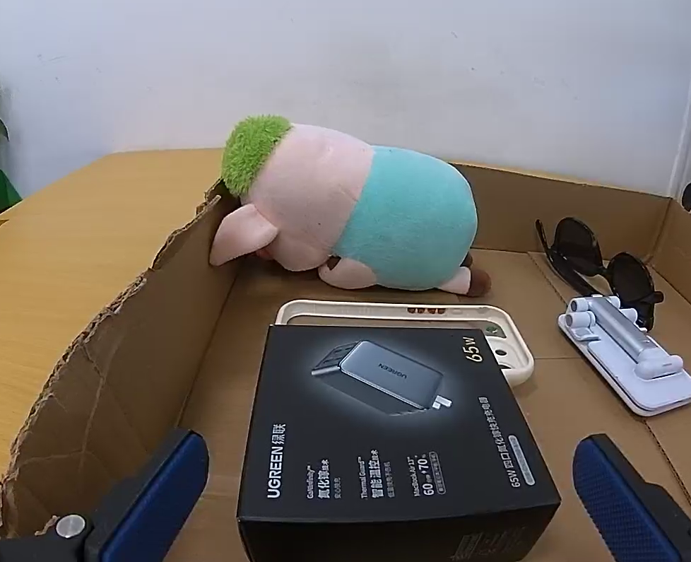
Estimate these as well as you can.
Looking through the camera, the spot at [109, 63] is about 733 mm away.
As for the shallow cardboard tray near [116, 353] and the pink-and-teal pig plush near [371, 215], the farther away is the pink-and-teal pig plush.
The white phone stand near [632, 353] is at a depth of 227 mm.
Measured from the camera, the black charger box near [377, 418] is 144 mm away.
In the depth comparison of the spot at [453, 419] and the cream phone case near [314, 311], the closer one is the spot at [453, 419].
